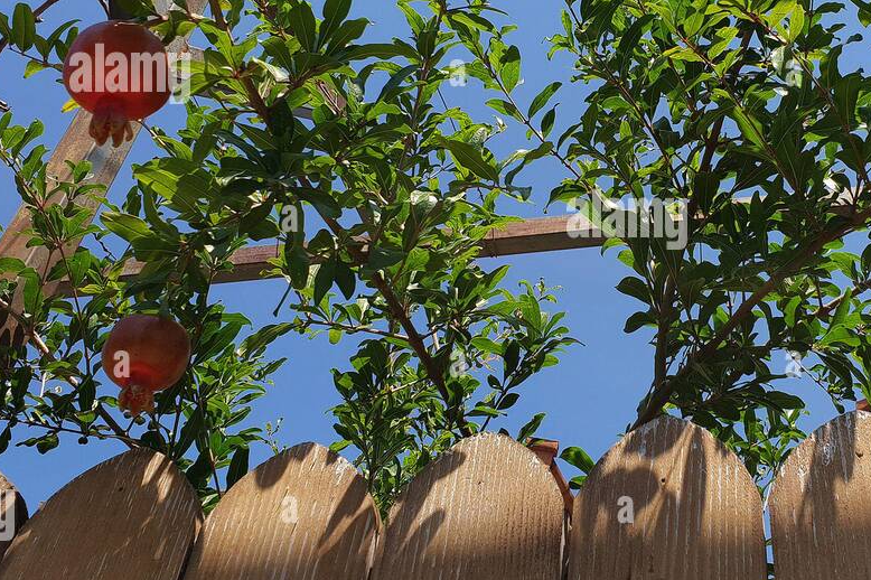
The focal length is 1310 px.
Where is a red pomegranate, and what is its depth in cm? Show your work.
Position in the image: (118, 77)
Opposite edges: (116, 20), (118, 142)
Size in pixels = sqrt((118 - 116)**2 + (142 - 20)**2) = 122 px
Real size ~ 8.6 cm
Distance from the camera = focal length * real size / size in pixels = 1310 * 8.6 / 122 = 92.3 cm
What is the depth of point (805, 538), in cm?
74.0
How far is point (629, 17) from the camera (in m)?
1.137
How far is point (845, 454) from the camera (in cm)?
76.6
